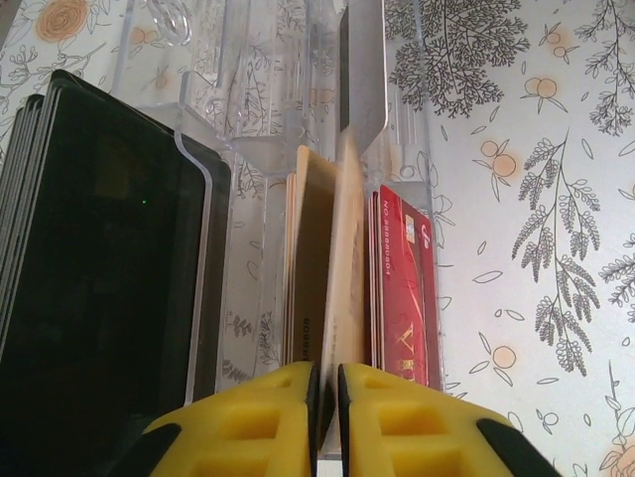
What distance lies between the red credit card at 404,228 and the tips of the gripper in cm? 7.3 centimetres
